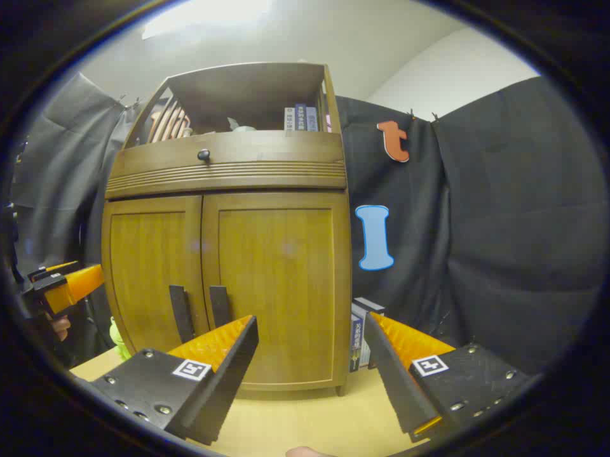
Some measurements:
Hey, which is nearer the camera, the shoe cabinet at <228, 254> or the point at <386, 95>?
The shoe cabinet at <228, 254>.
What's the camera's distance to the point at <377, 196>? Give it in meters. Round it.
0.88m.
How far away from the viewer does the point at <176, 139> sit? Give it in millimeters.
353mm.
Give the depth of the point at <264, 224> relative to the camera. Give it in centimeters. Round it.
37cm.
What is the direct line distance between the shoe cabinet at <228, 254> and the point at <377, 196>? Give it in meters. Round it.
0.74m.
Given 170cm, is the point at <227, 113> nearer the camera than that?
Yes.
